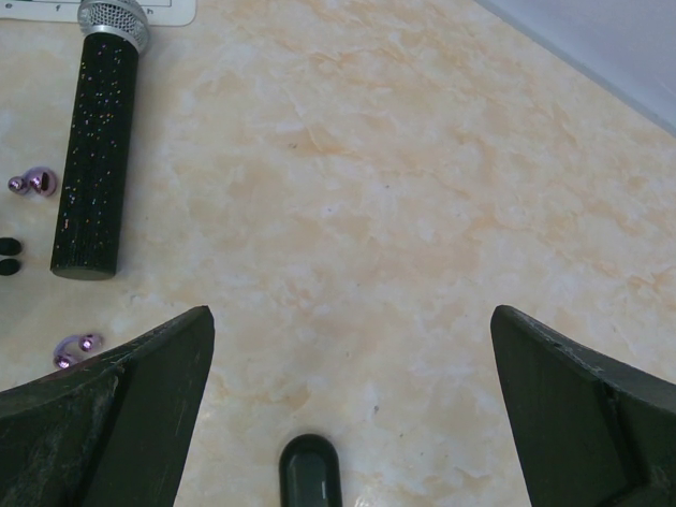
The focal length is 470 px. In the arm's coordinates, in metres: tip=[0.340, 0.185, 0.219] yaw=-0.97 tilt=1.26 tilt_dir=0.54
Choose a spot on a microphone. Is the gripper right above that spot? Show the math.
Microphone: pixel (109, 13)
Where the gripper would land: (304, 385)
Gap right in the image ≈ -0.166 m
Gap up in the image ≈ 0.264 m
Image right, in the arm's axes = (cos(yaw), sin(yaw)) = (cos(-0.97), sin(-0.97)) = (0.565, -0.825)
Image up, in the arm's axes = (-sin(yaw), cos(yaw)) = (0.825, 0.565)
Move = gap right × image right + gap up × image up = -0.166 × (0.565, -0.825) + 0.264 × (0.825, 0.565) = (0.124, 0.286) m
New position = tip + move = (0.340, 0.185) + (0.124, 0.286) = (0.464, 0.471) m
Length of the move = √(0.124² + 0.286²) = 0.312 m
Lined up (within 0.02 m)? 0.312 ≥ 0.02, so no
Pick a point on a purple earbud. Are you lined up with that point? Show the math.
Purple earbud: pixel (85, 345)
Where the gripper would land: (304, 385)
Gap right in the image ≈ -0.149 m
Gap up in the image ≈ 0.022 m
Image right, in the arm's axes = (cos(yaw), sin(yaw)) = (cos(-0.97), sin(-0.97)) = (0.565, -0.825)
Image up, in the arm's axes = (-sin(yaw), cos(yaw)) = (0.825, 0.565)
Move = gap right × image right + gap up × image up = -0.149 × (0.565, -0.825) + 0.022 × (0.825, 0.565) = (-0.066, 0.135) m
New position = tip + move = (0.340, 0.185) + (-0.066, 0.135) = (0.274, 0.320) m
Length of the move = √((-0.066)² + 0.135²) = 0.150 m
Lined up (within 0.02 m)? 0.150 ≥ 0.02, so no
